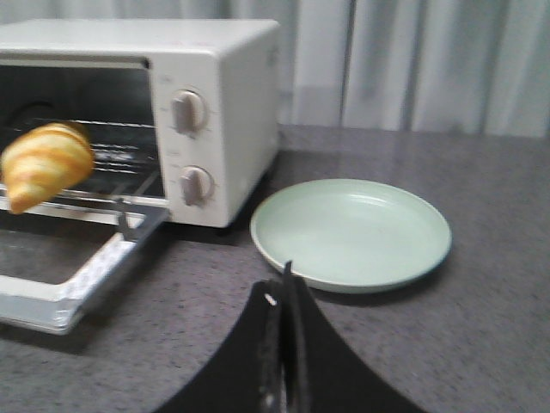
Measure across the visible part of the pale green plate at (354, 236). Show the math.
Physical size ≈ 19.1 cm
Opposite edges: (251, 230), (451, 241)
Size in the image = √((451 − 251)² + (241 − 230)²) = 200 px
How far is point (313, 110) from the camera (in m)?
0.766
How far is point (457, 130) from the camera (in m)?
0.719
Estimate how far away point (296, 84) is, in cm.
75.0
